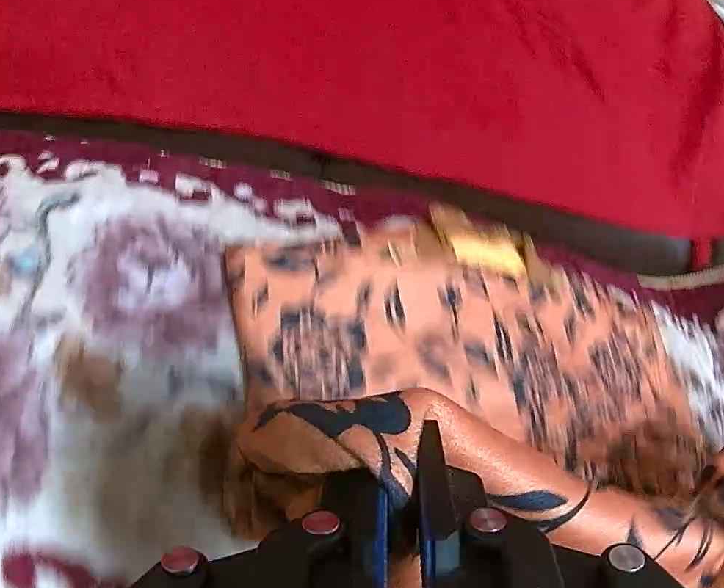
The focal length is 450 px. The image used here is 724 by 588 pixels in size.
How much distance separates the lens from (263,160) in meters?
0.468

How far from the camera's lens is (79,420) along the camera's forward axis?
0.217 metres

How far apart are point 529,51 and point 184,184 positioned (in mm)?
433

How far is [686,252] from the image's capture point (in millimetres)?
637

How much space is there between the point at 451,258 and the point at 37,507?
0.358 metres

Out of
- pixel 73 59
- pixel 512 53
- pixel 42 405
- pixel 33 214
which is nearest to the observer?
pixel 42 405

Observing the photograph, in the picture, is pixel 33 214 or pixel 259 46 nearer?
pixel 33 214

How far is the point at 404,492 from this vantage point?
9.1 centimetres

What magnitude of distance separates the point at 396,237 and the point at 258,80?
0.749 feet

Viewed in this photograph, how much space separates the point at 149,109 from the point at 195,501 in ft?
1.244

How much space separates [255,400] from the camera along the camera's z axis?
0.261 meters

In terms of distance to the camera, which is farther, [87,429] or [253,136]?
[253,136]

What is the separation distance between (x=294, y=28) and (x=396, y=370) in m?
0.370

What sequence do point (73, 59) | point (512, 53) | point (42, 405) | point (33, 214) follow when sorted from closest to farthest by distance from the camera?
point (42, 405) < point (33, 214) < point (73, 59) < point (512, 53)

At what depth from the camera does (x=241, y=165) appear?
1.479 feet

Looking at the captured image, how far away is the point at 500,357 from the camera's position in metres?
0.322

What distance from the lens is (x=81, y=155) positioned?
0.361m

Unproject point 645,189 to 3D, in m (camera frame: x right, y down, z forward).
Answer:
(0.421, -0.163, 0.566)

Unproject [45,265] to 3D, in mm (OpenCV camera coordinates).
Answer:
(-229, -24, 267)

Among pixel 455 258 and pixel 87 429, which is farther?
pixel 455 258

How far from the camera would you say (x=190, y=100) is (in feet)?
1.360

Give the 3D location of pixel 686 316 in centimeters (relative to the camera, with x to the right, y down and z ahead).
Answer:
(53.9, 3.1, 61.0)

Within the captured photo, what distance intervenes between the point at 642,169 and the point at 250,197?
54.5cm
